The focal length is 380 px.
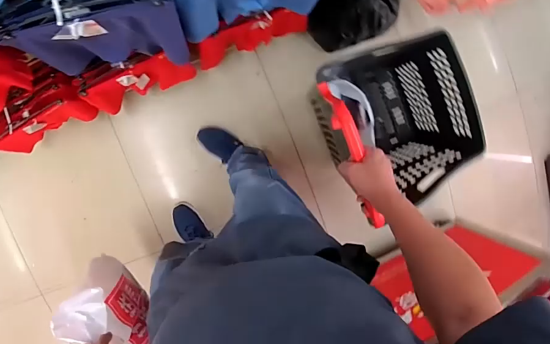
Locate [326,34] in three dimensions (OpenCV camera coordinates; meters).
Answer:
(0.201, -0.496, 1.305)

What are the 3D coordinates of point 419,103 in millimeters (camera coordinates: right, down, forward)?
(521, -240, 1257)

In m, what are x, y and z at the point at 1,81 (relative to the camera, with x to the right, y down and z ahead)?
(-0.516, -0.181, 0.569)

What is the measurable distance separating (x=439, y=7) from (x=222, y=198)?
93.0cm

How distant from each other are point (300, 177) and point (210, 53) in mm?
601

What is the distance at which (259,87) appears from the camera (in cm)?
137.7

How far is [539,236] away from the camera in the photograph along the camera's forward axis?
1735mm

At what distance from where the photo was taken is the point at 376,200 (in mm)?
526

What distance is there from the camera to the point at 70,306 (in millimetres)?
670

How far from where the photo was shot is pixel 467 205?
72.46 inches

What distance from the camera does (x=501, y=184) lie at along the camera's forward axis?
68.30 inches

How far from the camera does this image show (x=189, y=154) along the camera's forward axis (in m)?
1.34

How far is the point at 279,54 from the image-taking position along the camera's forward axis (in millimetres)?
1352

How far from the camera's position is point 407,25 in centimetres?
140.8
